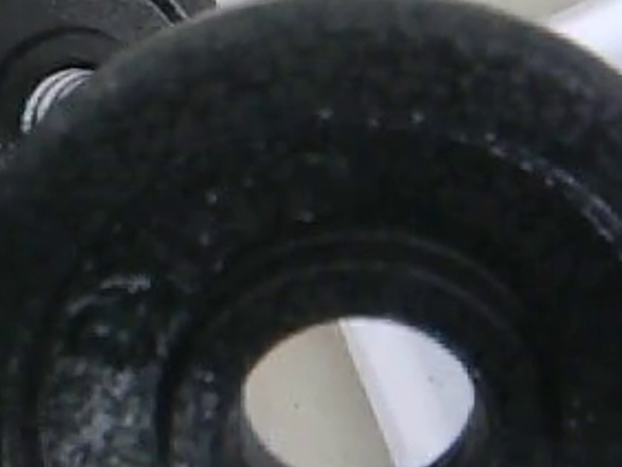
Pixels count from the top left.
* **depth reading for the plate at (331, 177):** 9.6 cm.
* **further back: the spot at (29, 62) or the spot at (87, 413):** The spot at (29, 62).
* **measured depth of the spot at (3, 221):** 10.0 cm.
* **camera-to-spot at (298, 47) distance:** 9.3 cm.
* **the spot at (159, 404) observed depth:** 10.4 cm.
